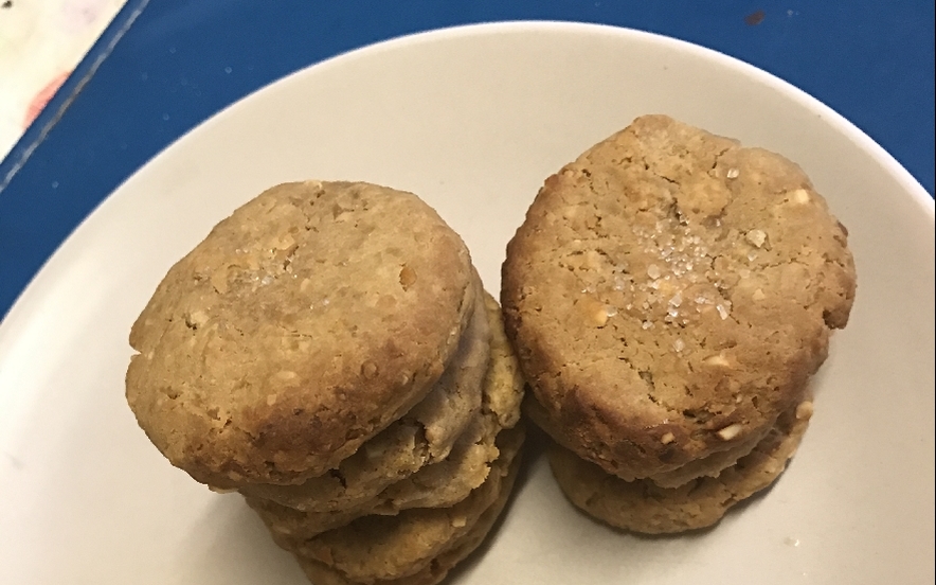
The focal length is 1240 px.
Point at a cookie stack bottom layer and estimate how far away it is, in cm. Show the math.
Pixel: (684, 497)
Endpoints: (574, 503), (794, 453)
Apparent span = sqrt((794 - 574)**2 + (503 - 453)**2) = 226 px
Actual span ~ 4.3 cm
Depth = focal length * actual span / apparent span = 1240 * 4.3 / 226 = 23.6 cm
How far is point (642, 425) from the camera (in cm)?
21.3
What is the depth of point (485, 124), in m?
0.282
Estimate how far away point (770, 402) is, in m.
0.214
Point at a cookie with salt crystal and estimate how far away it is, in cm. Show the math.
Pixel: (672, 297)
Endpoints: (561, 440), (784, 160)
Apparent span = sqrt((784 - 561)**2 + (440 - 160)**2) = 358 px
Actual span ~ 6.4 cm
Depth = focal length * actual span / apparent span = 1240 * 6.4 / 358 = 22.2 cm
